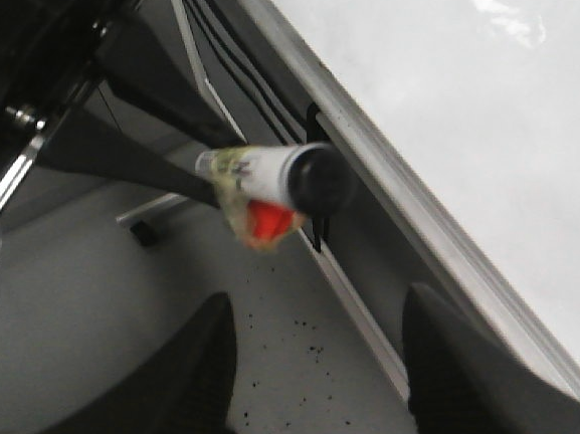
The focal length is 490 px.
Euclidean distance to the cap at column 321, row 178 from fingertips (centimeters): 4
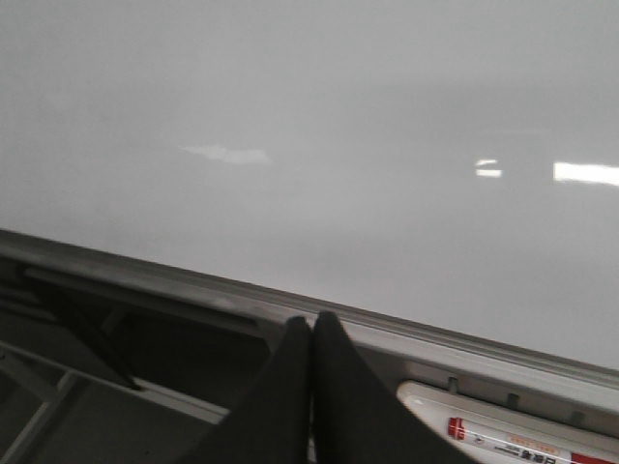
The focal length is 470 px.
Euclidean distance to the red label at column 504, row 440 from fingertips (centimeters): 29
